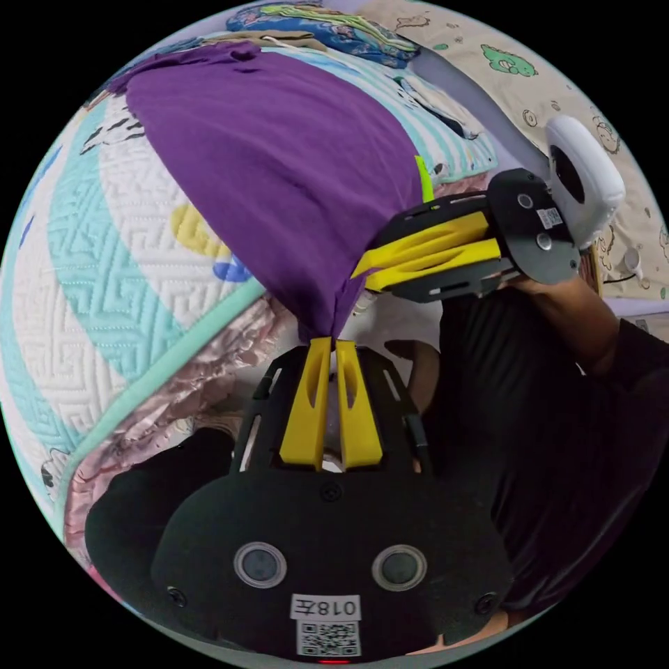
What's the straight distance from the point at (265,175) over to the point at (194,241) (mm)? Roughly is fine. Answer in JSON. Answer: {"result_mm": 74}
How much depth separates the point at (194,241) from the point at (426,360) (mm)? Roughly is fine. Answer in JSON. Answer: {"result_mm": 194}
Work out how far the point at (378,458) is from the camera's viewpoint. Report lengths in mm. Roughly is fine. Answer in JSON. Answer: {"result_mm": 61}
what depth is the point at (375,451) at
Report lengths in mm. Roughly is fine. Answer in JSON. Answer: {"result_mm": 63}
